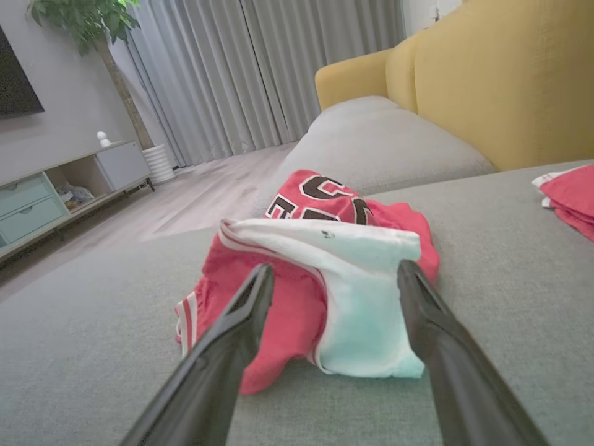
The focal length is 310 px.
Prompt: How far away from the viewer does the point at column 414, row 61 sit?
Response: Around 1.5m.

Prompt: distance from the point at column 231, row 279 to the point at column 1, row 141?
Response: Around 2.9m.

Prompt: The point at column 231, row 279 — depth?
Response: Around 0.2m.

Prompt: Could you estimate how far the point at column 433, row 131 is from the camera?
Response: Around 0.9m.

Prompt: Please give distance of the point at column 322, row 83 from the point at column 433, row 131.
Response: Around 2.2m.

